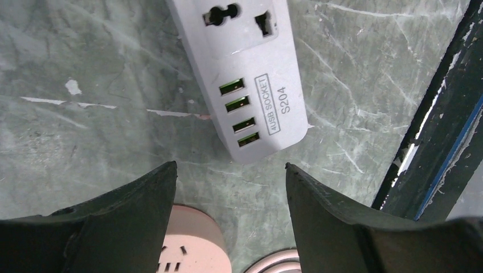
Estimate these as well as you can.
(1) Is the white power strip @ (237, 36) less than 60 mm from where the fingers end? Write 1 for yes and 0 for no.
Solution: 0
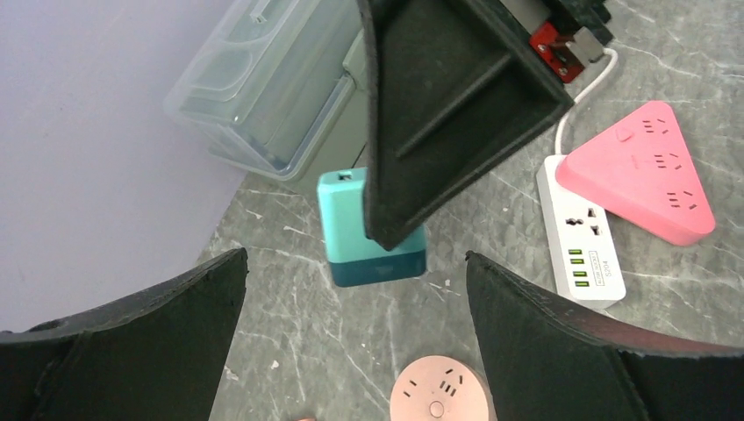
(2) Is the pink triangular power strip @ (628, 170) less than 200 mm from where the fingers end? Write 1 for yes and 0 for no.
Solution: 0
